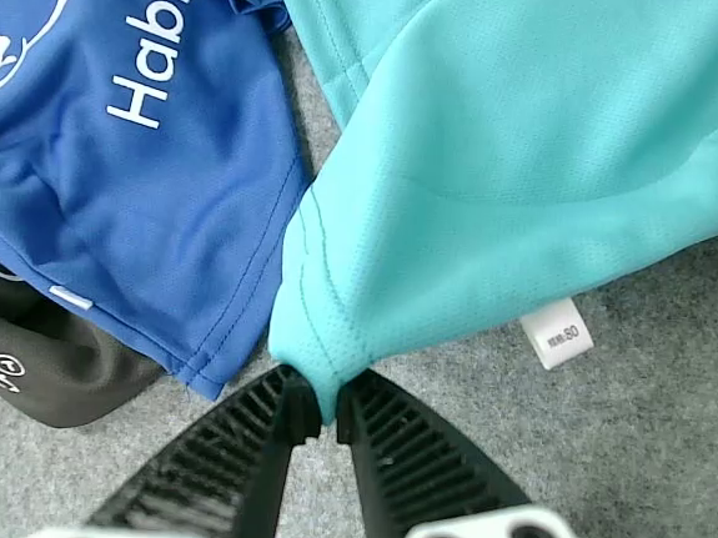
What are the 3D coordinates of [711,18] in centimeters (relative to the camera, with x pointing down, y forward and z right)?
(-7.1, 16.1, 10.0)

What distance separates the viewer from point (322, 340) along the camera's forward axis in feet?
0.408

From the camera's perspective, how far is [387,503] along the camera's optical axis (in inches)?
3.40

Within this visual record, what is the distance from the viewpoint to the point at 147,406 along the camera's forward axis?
0.816ft

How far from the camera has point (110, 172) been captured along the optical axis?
0.227 m

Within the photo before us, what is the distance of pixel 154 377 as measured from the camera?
245 mm

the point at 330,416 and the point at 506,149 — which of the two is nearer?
the point at 330,416

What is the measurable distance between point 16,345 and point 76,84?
107 millimetres

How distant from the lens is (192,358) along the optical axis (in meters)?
0.228

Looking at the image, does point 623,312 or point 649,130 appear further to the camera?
point 623,312

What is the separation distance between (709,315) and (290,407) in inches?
5.90

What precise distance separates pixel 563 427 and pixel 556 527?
0.136 meters

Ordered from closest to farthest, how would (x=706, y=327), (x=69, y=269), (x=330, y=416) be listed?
1. (x=330, y=416)
2. (x=706, y=327)
3. (x=69, y=269)

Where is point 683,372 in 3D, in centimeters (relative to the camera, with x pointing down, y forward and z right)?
(3.4, 19.1, 10.8)

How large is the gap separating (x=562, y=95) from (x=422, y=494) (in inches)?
4.75

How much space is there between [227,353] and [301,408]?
119mm

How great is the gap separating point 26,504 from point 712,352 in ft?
0.967

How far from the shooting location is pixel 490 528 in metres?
0.075

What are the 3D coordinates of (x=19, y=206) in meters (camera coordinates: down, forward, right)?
(-0.025, 0.228, -0.136)

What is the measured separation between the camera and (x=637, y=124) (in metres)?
0.159

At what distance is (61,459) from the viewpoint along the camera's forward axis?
261mm

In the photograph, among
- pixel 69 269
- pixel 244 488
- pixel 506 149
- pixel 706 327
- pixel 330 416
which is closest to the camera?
pixel 244 488
